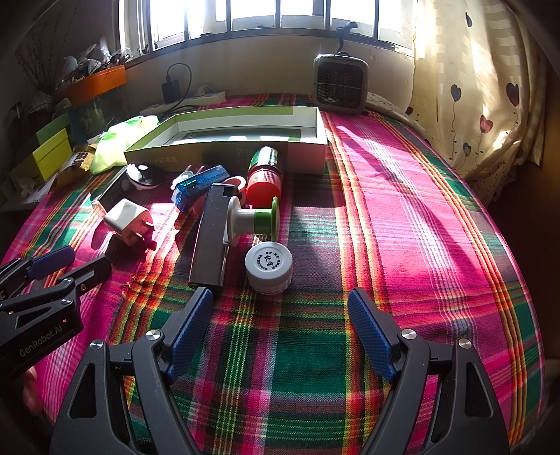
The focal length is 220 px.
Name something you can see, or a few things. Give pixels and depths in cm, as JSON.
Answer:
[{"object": "white plug charger", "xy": [128, 219], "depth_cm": 14.4}, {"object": "black-and-white mouse-like gadget", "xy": [144, 177], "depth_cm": 19.4}, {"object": "red-capped green bottle", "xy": [264, 175], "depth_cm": 16.1}, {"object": "white-and-green spool", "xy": [250, 219], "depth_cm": 13.5}, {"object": "small grey fan heater", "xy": [340, 84], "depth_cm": 35.0}, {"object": "dark long bar", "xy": [210, 238], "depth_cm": 13.5}]

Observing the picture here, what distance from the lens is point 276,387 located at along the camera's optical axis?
0.087 metres

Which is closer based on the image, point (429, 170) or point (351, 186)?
point (351, 186)

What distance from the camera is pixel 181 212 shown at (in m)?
0.177

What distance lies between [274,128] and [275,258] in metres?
0.254

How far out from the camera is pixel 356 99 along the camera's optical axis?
0.360 m

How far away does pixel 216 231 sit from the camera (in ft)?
0.453

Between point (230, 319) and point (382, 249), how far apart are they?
115 mm

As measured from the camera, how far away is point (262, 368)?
9.4cm

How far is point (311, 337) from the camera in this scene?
0.105 meters

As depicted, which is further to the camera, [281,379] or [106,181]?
[106,181]

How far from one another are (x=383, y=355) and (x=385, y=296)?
6.2 cm

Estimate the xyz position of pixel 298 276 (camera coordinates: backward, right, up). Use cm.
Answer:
(-13.3, 1.3, -2.6)

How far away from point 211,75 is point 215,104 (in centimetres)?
14.6

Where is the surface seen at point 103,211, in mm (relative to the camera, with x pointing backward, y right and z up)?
(-167, -181, 24)

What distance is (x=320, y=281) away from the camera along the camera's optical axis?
13.0 centimetres

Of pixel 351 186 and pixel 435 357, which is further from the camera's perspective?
pixel 351 186

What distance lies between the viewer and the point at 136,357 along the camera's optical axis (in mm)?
54
